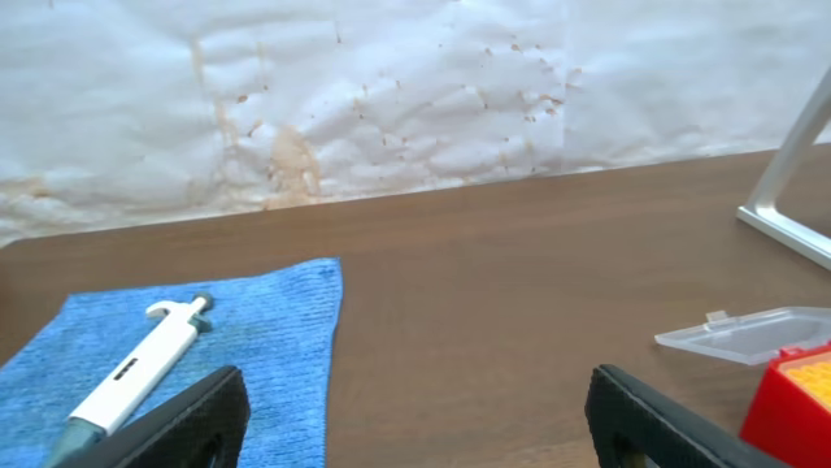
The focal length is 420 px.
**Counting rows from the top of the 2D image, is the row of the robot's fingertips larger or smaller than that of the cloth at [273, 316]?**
Larger.

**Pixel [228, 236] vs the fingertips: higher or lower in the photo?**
Higher.

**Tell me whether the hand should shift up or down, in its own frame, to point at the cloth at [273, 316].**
Down.

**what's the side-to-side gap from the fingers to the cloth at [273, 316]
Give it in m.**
0.142 m to the left.

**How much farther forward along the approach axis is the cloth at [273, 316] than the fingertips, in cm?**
About 24.0 cm.

